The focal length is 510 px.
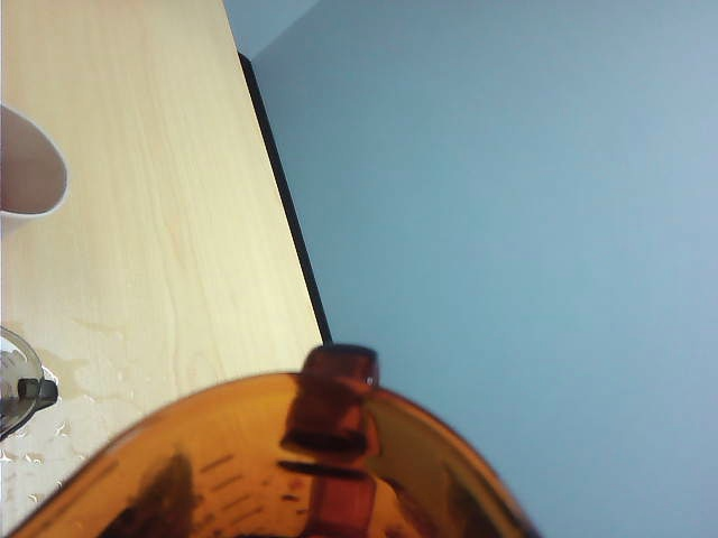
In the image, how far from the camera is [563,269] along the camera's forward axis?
1.425 metres

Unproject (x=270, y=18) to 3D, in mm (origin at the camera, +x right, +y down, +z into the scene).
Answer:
(-422, -1113, 2290)

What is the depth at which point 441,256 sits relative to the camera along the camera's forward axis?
5.501 feet

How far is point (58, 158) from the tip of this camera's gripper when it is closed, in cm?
27.7

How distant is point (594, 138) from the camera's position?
140.1 centimetres

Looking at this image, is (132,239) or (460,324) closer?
(132,239)

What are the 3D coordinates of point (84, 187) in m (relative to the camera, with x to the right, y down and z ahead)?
(-0.230, -0.065, 0.419)

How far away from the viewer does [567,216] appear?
1.431 metres

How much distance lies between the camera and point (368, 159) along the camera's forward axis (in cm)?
192.9

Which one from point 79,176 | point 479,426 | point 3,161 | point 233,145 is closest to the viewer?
point 3,161

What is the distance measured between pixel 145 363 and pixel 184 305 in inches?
2.87

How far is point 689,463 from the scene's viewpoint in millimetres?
1206

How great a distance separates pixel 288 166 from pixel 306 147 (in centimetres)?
11.6

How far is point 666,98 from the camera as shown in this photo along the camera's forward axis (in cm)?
128.6

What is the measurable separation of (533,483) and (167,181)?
1.309 m

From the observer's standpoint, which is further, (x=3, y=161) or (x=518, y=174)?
(x=518, y=174)

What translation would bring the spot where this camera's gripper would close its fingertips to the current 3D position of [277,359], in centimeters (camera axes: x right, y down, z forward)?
(-8.1, 5.7, 42.8)

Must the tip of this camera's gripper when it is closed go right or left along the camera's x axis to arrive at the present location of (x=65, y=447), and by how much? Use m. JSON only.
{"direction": "left", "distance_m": 0.176}

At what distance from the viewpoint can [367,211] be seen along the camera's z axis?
190.5 cm

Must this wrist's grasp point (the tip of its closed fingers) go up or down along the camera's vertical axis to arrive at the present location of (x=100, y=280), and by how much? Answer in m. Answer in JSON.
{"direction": "up", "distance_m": 0.027}

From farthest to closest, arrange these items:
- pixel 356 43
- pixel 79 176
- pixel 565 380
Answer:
pixel 356 43
pixel 565 380
pixel 79 176

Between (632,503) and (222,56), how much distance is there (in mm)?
1346

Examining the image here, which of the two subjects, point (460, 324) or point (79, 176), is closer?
point (79, 176)

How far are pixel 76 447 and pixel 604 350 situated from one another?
4.275ft

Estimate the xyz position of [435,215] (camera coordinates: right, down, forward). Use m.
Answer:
(0.236, -0.173, 1.705)

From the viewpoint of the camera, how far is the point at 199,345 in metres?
0.444

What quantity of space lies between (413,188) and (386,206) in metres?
0.126
